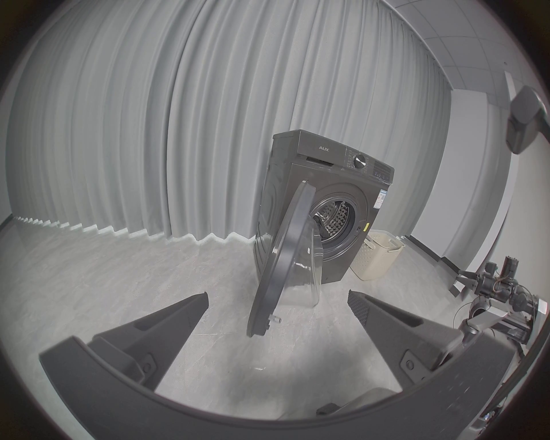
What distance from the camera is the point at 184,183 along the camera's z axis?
93.0 centimetres

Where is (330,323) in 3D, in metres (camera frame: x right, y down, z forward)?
(0.314, 0.580, 0.704)

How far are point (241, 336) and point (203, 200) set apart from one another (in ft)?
2.898

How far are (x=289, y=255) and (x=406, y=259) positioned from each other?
7.015 feet

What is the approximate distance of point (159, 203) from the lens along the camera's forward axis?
0.896 m

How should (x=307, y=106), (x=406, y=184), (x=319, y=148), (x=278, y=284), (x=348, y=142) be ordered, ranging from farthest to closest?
(x=406, y=184)
(x=348, y=142)
(x=307, y=106)
(x=319, y=148)
(x=278, y=284)

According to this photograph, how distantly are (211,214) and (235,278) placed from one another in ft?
1.711

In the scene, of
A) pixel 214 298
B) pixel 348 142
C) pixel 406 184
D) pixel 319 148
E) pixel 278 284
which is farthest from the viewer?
pixel 406 184

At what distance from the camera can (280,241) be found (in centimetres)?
24.1

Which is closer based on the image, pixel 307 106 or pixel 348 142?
pixel 307 106

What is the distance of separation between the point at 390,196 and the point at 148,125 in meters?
2.327

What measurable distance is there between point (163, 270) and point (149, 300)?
22.9 centimetres

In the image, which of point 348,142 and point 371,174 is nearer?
point 371,174

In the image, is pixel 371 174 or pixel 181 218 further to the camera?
pixel 181 218

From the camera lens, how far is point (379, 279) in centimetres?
109.5

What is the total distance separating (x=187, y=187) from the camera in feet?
3.091

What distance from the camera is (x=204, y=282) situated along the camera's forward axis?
79.5cm

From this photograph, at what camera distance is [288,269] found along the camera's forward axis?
0.242 m

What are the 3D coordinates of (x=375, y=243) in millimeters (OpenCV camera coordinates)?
(734, 167, 943)

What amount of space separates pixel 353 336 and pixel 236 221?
1130 mm

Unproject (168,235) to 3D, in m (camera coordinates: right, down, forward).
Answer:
(-0.817, 0.120, 1.006)

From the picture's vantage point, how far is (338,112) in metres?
0.923

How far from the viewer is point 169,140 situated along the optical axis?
2.387 feet
